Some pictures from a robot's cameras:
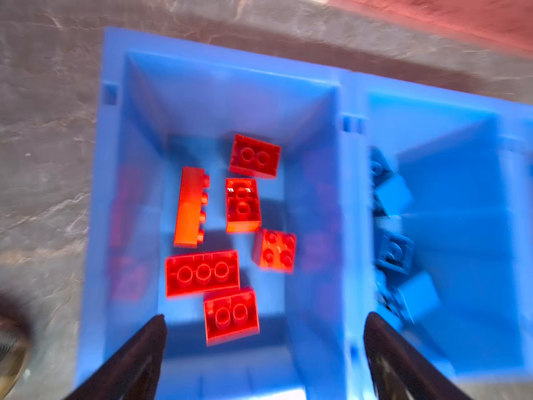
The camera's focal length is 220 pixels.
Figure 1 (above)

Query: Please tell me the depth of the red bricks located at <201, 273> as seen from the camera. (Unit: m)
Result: Approximately 0.205 meters.
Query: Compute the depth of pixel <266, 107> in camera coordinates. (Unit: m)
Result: Roughly 0.176 meters from the viewpoint.
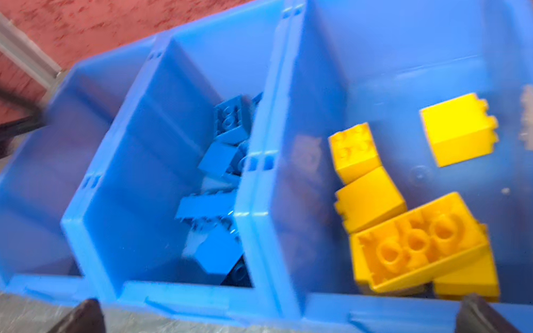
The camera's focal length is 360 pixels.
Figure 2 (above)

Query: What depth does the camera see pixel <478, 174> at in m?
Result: Around 0.262 meters.
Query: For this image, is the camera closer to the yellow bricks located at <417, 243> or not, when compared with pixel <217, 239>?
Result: Yes
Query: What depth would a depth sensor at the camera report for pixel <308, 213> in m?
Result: Roughly 0.239 meters from the viewpoint.
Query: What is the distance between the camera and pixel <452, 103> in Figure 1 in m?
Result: About 0.173 meters.
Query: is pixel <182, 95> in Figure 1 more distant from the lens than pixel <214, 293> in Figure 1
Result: No
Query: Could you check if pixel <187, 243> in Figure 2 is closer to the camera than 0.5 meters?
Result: Yes
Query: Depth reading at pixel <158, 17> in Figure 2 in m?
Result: Around 0.627 meters.
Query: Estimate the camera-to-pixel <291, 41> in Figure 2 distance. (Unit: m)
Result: 0.262 meters from the camera.
